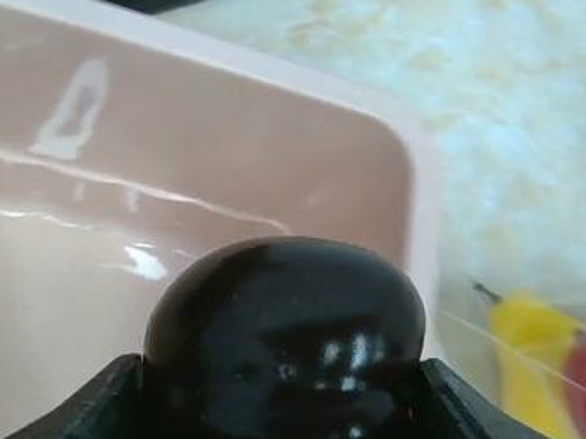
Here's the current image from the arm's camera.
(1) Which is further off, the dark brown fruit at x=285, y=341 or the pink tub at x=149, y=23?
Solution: pink tub
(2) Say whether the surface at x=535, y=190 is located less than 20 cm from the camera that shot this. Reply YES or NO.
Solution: NO
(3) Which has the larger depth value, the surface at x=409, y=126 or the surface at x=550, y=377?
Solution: surface at x=550, y=377
